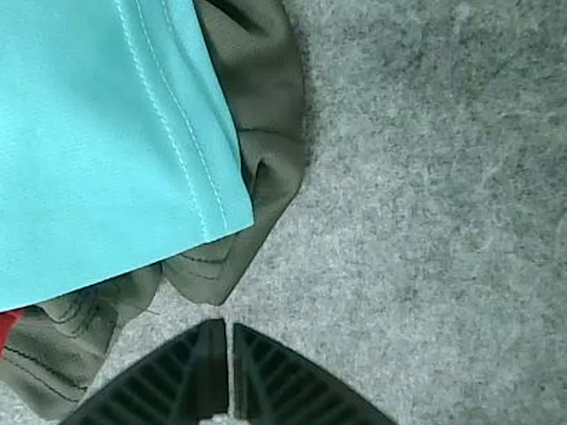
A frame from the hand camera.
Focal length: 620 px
1. How much distance separates the camera from the dark olive shirt at (259, 92)? Reply in plain English.
The distance from the camera to the dark olive shirt at (259, 92) is 0.206 m.
2. Range to the teal shirt at (19, 106)? Reply in plain English.
The camera sees the teal shirt at (19, 106) at a depth of 0.160 m.
3. Next: the spot at pixel (41, 226) or the spot at pixel (540, 378), which is closer to the camera? Reply in plain English.
The nearer to the camera, of the spot at pixel (41, 226) and the spot at pixel (540, 378), is the spot at pixel (41, 226).
4. How far does the camera sit from the spot at pixel (178, 245)? Reply in plain English.
Relative to the camera, the spot at pixel (178, 245) sits at a depth of 0.183 m.
5. What's the distance to the spot at pixel (51, 354) from the camera position? Reply in plain English.
From the viewpoint of this photo, the spot at pixel (51, 354) is 0.233 m away.
6. Depth to the spot at pixel (542, 10), please. Reply in plain English.
The estimated depth of the spot at pixel (542, 10) from the camera is 0.219 m.
